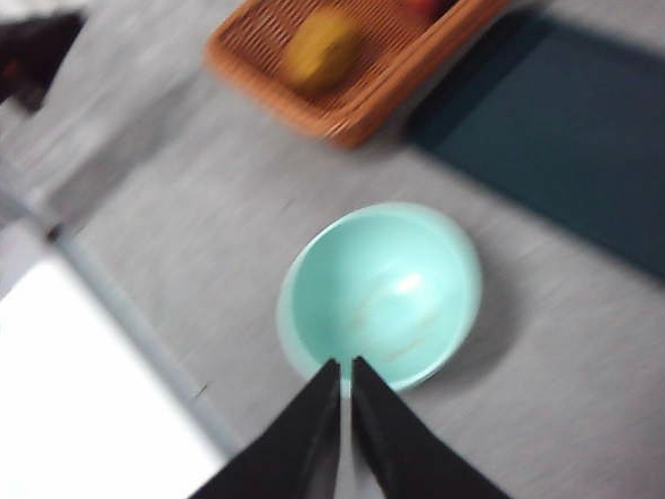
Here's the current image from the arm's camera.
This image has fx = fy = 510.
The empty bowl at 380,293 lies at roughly 36.7 cm from the camera.
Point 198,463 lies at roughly 35.5 cm from the camera.
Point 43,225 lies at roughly 51.9 cm from the camera.
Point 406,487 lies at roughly 7.1 cm from the camera.
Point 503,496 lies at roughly 6.9 cm from the camera.
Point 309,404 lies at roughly 9.7 cm from the camera.
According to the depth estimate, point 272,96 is 41.5 cm from the camera.
